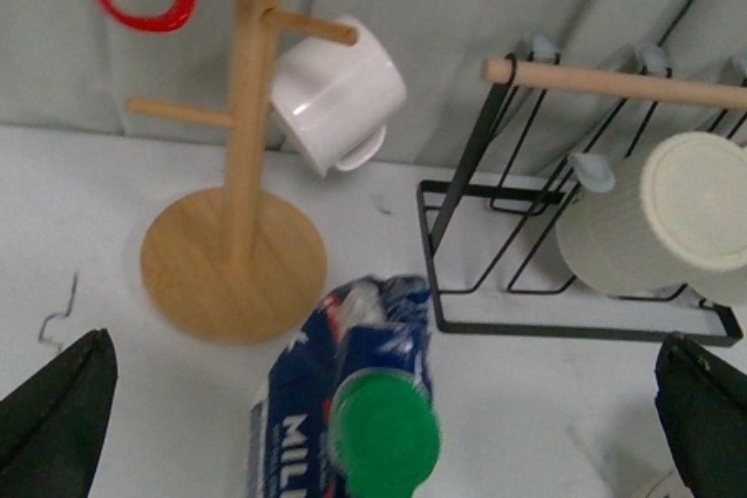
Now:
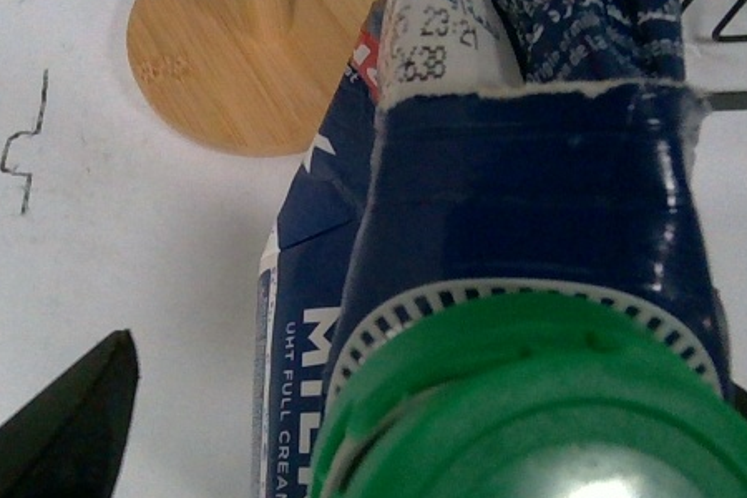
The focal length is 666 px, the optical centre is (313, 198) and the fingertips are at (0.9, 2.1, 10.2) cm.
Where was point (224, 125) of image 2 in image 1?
[204, 320]
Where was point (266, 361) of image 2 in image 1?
[260, 447]
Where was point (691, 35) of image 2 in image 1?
[497, 287]
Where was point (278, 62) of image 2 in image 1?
[241, 282]
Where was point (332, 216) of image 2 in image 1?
[301, 371]
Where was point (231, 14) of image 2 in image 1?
[211, 247]
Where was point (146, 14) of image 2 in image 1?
[154, 241]
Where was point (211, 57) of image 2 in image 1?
[196, 274]
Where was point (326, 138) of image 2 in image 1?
[305, 334]
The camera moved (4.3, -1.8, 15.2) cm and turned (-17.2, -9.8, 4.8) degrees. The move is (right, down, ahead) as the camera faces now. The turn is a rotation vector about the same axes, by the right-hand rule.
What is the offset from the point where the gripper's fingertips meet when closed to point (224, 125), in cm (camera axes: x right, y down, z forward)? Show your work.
In image 1: (204, 320)
Lens distortion: small
Without the rotation = (204, 320) rotated by (17.2, 9.8, -4.8) degrees = (322, 122)
Parallax in x = 322 - 224 = 98 px
Pixels from centre = 322 - 313 = 9 px
Depth = (focal length · move right - pixels from centre · move ahead) / parallax = (666 · 4.3 - 9 · 15.2) / 98 = (2863.8 - 136.8) / 98 = 2727 / 98 = 27.8 cm
Right of the camera = (x - centre x) · depth / focal length = (224 - 313) · 27.8 / 666 = -3.7 cm
Down from the camera = (y - centre y) · depth / focal length = (125 - 198) · 27.8 / 666 = -3.0 cm
Offset = (right, down, depth) - fingertips = (-3.7, -3.0, 27.8) - (0.9, 2.1, 10.2) = (-4.6, -5.1, 17.6) cm
Would closing now pinch that exact spot? no
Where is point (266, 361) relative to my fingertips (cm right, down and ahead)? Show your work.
In image 1: (260, 447)
Lens distortion: small
Without the rotation = (260, 447) rotated by (17.2, 9.8, -4.8) degrees = (386, 235)
Parallax in y = 235 - 361 = -126 px
Pixels from centre = 235 - 198 = 37 px
Depth = (focal length · move down - pixels from centre · move ahead) / parallax = (666 · (-1.8) - 37 · 15.2) / (-126) = (-1198.8 - 562.4) / (-126) = -1761.2 / (-126) = 14.0 cm
Right of the camera = (x - centre x) · depth / focal length = (266 - 313) · 14.0 / 666 = -1.0 cm
Down from the camera = (y - centre y) · depth / focal length = (361 - 198) · 14.0 / 666 = 3.4 cm
Offset = (right, down, depth) - fingertips = (-1.0, 3.4, 14.0) - (0.9, 2.1, 10.2) = (-1.9, 1.3, 3.8) cm
Would closing now pinch that exact spot? no
